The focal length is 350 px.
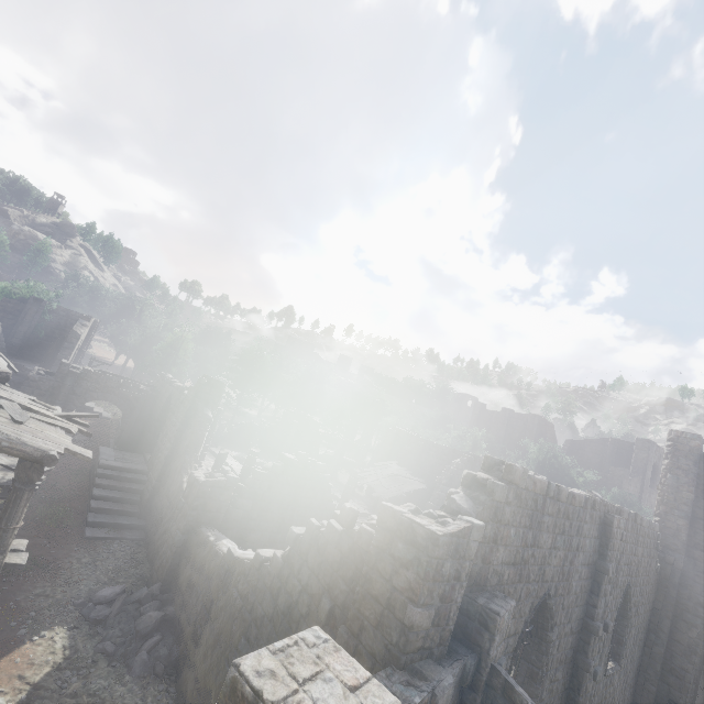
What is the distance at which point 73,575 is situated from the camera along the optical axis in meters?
12.3

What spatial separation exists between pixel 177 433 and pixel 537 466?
32.5 meters

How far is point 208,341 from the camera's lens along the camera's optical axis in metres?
65.6

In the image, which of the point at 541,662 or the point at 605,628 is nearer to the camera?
the point at 541,662

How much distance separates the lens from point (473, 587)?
699cm

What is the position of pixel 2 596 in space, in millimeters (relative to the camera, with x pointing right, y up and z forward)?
(-10364, -7263, 10445)

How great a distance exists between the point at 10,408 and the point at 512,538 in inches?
515

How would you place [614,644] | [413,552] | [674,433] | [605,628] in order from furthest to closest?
[674,433], [614,644], [605,628], [413,552]

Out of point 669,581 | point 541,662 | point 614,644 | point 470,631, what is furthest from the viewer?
point 669,581

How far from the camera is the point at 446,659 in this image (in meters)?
6.00

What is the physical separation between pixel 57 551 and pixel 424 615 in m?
14.7

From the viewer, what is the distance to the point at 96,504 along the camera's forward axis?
52.5ft

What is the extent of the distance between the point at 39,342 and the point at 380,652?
43.8 metres

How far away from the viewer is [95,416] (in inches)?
470

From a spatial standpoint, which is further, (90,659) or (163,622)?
(163,622)

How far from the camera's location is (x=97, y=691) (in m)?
8.94

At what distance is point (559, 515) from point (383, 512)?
587 cm

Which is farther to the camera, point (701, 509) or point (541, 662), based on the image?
point (701, 509)

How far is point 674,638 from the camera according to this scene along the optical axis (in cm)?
1650

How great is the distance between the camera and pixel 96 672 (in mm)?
9398

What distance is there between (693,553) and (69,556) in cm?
2749

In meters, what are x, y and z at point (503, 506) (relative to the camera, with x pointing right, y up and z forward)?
(3.19, -3.26, 7.43)

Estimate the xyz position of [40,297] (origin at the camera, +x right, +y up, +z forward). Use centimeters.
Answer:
(-3164, 553, 3572)
